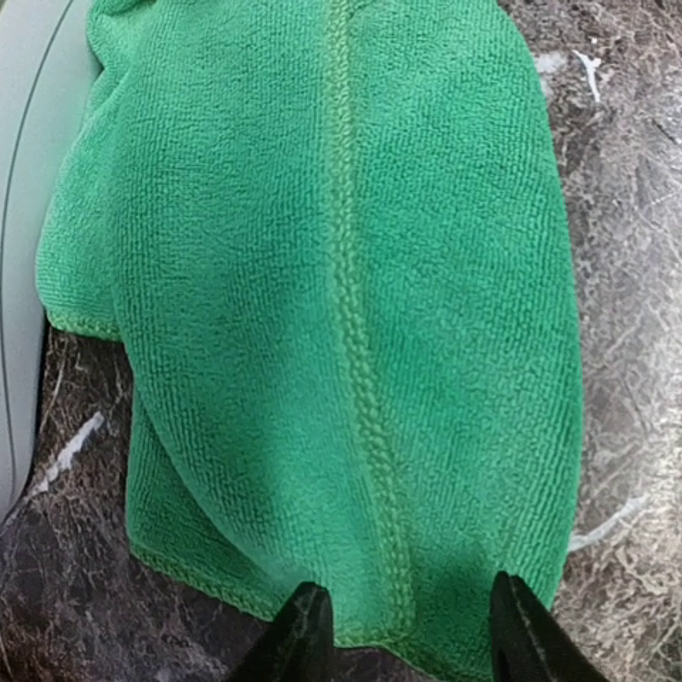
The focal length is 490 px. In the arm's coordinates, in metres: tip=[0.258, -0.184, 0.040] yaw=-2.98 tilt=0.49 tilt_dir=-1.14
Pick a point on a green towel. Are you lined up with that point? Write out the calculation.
Green towel: at (309, 219)
Spot straight below the gripper: (415, 587)
Offset right in the picture: about -0.022 m
Offset up in the picture: about 0.083 m
Picture right, in the arm's axes = (cos(yaw), sin(yaw)) = (cos(-2.98), sin(-2.98)) = (-0.987, -0.161)
Picture up, in the arm's axes = (-sin(yaw), cos(yaw)) = (0.161, -0.987)
Move = offset right * picture right + offset up * picture up = -0.022 * (-0.987, -0.161) + 0.083 * (0.161, -0.987) = (0.035, -0.078) m
Target = tip + move = (0.258, -0.184) + (0.035, -0.078) = (0.293, -0.262) m
Distance to move = sqrt(0.035^2 + (-0.078)^2) = 0.085 m
Lined up (within 0.02 m)? 0.085 >= 0.02, so no
